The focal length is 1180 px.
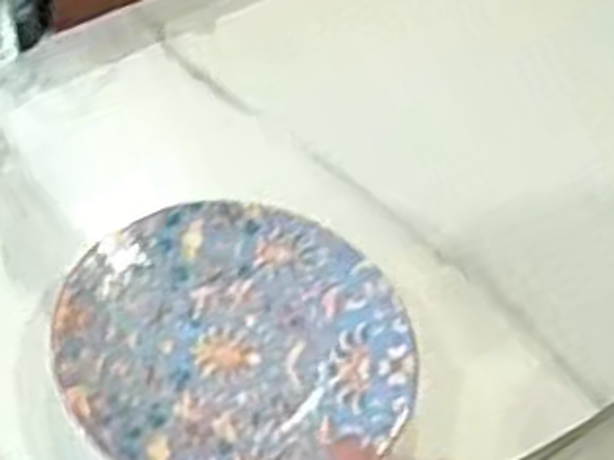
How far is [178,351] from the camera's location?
70.3 centimetres

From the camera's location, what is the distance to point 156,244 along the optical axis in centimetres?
73.4

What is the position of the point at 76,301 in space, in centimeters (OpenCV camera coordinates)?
(-13.7, 4.3, 69.7)

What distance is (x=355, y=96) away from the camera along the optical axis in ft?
2.775

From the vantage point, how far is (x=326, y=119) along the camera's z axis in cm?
83.7

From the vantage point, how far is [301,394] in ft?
2.288

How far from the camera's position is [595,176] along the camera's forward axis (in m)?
0.851

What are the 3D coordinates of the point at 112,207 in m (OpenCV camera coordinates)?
(-0.132, -0.015, 0.796)

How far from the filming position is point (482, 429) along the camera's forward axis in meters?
0.752

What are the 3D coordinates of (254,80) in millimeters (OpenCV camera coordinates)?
(-39, -111, 876)

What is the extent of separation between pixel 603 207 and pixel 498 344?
0.419ft

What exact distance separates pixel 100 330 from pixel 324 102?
253 mm

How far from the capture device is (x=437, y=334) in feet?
2.547

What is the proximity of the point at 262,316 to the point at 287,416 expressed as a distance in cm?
6.8

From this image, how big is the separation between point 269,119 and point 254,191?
2.45 inches

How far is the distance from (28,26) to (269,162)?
204 millimetres

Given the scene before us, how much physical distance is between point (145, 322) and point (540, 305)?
10.06 inches

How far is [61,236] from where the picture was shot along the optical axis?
0.773m
